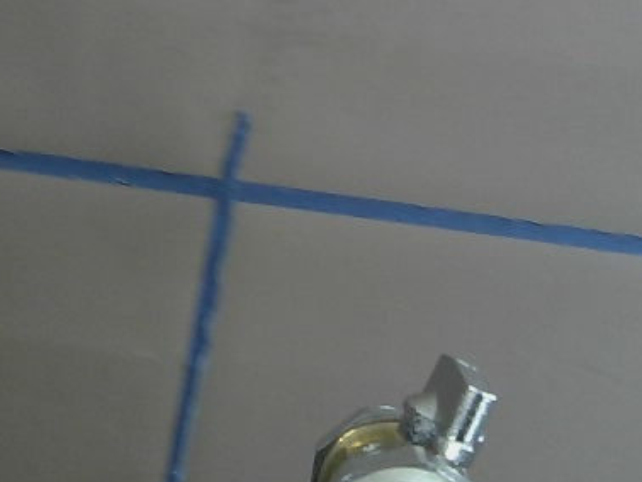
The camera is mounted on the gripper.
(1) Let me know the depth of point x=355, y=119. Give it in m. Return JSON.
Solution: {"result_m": 0.379}
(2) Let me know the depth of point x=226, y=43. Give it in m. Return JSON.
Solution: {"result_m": 0.375}
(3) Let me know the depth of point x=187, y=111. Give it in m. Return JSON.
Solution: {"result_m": 0.374}
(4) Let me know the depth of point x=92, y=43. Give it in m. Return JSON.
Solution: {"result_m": 0.371}
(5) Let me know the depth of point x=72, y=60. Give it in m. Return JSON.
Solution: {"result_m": 0.370}
